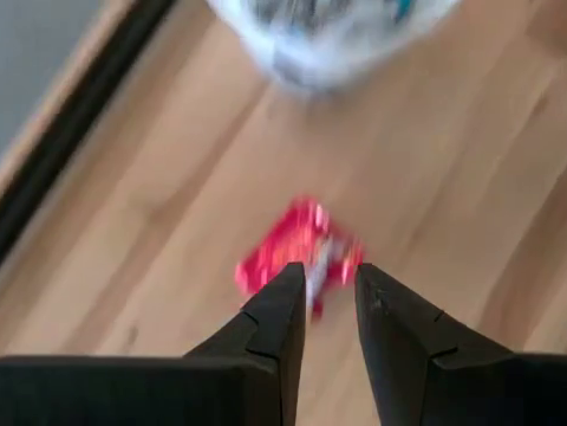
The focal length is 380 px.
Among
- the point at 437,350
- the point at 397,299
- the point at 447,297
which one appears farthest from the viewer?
the point at 447,297

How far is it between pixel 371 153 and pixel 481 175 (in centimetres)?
8.5

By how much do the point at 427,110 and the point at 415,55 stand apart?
0.145 feet

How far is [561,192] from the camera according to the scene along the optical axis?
28.1cm

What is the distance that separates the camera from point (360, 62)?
0.19m

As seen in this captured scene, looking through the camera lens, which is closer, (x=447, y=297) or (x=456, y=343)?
(x=456, y=343)

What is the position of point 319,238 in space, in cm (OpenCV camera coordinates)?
(2.6, 1.8, 27.6)

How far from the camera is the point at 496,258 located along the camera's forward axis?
281 mm

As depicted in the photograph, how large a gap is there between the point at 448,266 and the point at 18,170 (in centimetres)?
32.5

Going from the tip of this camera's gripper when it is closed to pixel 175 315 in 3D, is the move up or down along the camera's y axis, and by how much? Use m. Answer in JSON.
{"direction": "down", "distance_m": 0.057}

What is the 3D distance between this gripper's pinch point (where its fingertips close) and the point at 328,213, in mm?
181

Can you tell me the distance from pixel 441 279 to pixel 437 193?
2.56 inches

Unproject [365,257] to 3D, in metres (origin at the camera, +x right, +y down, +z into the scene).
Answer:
(0.062, 0.033, 0.286)

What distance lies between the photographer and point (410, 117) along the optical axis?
289 mm

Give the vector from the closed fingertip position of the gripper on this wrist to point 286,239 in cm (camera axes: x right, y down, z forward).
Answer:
(-1.2, -0.1, 17.2)

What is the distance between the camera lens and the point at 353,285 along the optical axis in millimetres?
285

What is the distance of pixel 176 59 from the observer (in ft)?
0.98

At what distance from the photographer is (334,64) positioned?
193 mm

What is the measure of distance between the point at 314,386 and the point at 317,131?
0.19 m

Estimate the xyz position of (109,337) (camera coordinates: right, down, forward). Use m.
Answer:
(-0.131, 0.094, 0.290)

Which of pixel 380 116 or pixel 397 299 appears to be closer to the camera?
pixel 397 299

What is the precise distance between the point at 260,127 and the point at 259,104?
0.02 m

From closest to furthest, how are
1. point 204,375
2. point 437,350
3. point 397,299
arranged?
point 204,375 → point 437,350 → point 397,299

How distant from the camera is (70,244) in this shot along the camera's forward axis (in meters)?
0.29

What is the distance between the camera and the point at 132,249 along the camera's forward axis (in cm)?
29.3

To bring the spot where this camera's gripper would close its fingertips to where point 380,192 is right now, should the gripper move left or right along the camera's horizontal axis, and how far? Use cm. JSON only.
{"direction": "right", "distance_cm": 5.9}
